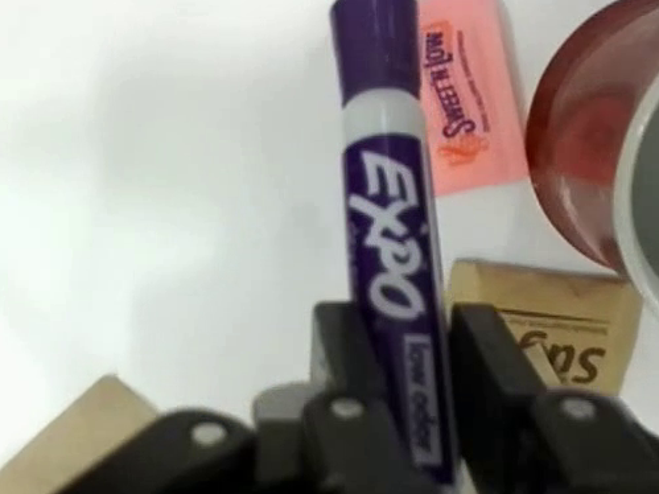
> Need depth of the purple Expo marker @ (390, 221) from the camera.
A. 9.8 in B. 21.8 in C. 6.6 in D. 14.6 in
C
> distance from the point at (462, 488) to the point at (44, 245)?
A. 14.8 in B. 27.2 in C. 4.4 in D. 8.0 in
D
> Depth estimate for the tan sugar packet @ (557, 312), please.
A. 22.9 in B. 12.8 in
B
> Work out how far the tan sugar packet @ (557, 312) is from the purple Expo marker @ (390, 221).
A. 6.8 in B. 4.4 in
A
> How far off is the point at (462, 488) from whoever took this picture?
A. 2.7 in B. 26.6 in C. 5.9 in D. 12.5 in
C
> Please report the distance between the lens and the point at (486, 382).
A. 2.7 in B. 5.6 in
B
